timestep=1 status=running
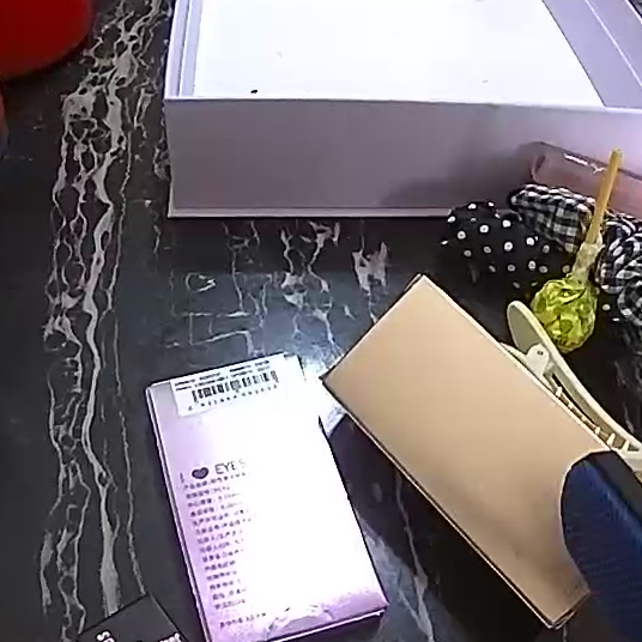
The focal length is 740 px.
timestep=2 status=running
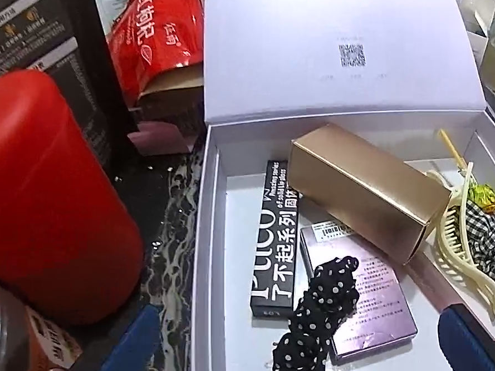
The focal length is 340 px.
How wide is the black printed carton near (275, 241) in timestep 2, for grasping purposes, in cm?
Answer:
roughly 2.4 cm
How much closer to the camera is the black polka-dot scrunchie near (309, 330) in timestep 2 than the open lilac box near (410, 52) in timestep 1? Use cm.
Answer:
20.3 cm
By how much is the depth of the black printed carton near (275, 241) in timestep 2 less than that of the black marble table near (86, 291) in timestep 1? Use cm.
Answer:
5.8 cm
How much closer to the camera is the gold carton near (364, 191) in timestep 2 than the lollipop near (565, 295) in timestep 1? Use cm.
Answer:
4.3 cm
